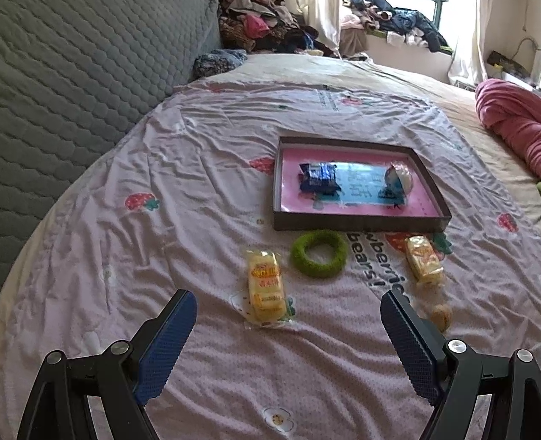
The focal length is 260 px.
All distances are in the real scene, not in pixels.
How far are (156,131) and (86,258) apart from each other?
398 millimetres

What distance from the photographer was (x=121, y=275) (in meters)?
0.322

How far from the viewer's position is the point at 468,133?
69.1cm

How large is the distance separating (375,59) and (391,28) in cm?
43.9

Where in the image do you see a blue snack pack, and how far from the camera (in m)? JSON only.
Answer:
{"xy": [319, 178], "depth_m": 0.441}

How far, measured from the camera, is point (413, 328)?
80mm

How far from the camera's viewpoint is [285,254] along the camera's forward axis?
35.7 cm

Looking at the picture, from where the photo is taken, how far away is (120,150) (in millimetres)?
536

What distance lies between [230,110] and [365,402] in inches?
28.37

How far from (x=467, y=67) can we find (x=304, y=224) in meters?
2.997

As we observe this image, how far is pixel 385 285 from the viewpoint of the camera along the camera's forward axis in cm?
31.5

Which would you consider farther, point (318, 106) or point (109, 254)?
point (318, 106)

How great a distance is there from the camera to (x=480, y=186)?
0.471 meters

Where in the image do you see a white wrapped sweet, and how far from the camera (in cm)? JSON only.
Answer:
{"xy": [399, 179], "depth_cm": 41.0}

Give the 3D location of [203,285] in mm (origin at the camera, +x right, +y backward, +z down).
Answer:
(-84, -313, 81)

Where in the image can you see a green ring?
[319, 247]

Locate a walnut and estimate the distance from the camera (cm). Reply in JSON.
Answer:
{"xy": [440, 315], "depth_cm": 24.5}

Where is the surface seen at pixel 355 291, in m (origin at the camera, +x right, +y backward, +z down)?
(0.106, -0.307, 0.089)

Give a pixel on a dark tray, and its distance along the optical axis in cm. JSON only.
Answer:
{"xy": [361, 223], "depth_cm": 38.3}

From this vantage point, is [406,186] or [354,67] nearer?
[406,186]

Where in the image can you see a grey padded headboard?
(54, 88)

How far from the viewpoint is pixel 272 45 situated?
1.567m

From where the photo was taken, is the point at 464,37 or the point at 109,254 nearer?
the point at 109,254
